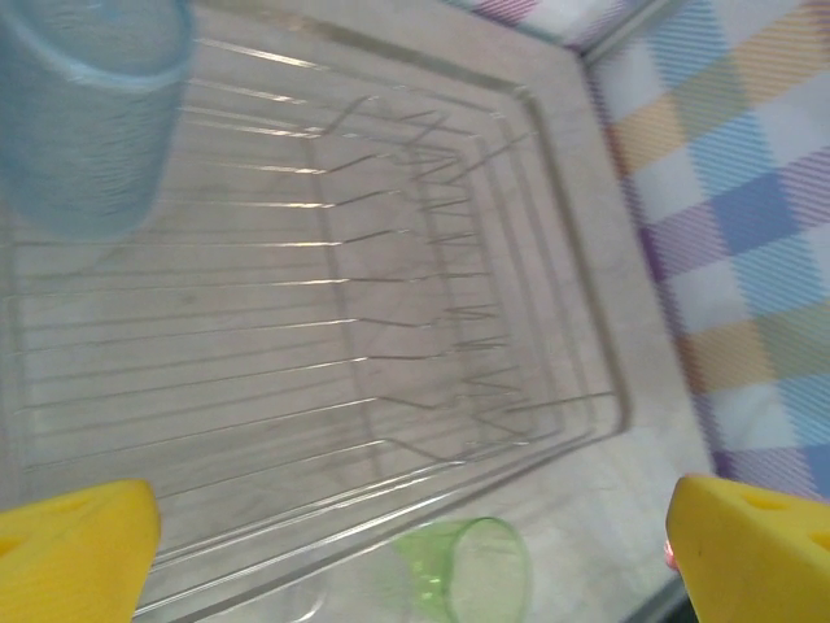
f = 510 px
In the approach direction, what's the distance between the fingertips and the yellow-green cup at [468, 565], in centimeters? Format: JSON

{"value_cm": 15.9}

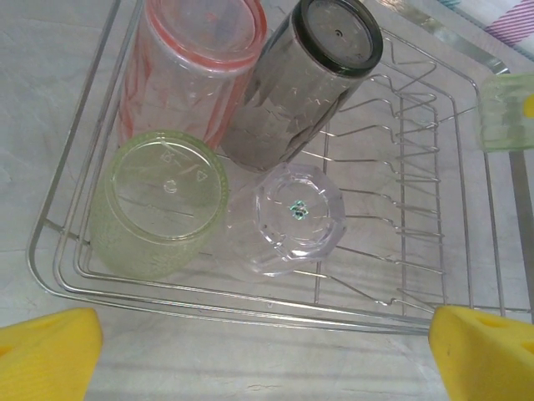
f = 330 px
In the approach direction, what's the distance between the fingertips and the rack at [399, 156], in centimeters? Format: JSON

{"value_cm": 34.2}

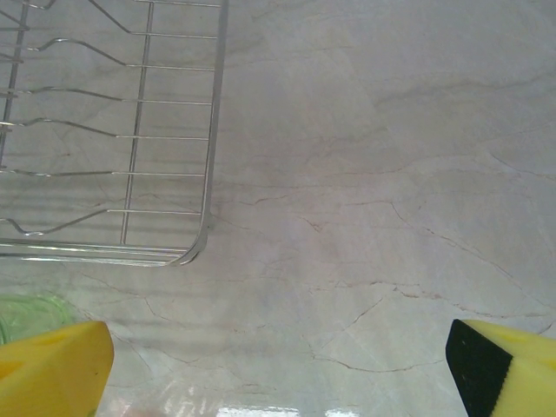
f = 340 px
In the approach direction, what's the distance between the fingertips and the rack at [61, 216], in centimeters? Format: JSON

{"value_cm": 18.8}

